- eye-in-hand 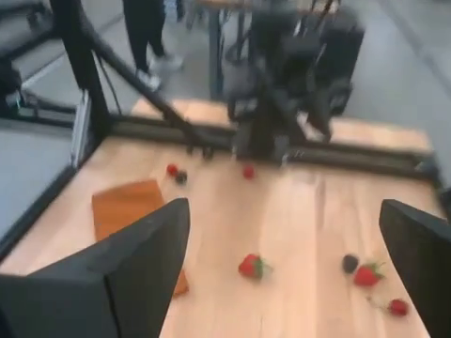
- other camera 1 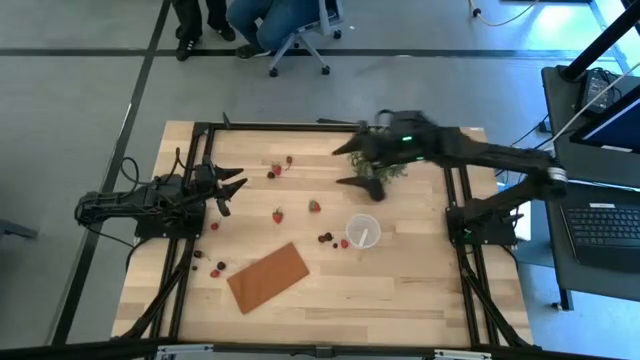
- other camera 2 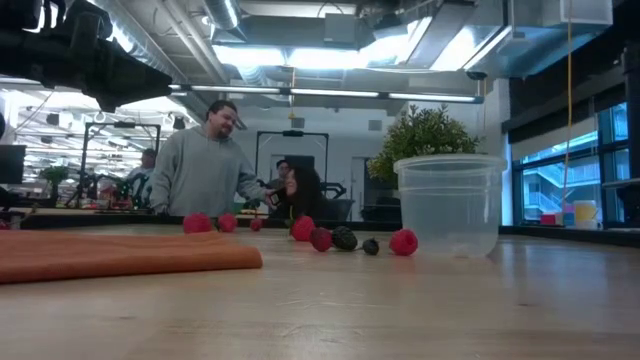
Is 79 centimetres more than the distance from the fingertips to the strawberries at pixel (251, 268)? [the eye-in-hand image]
Yes.
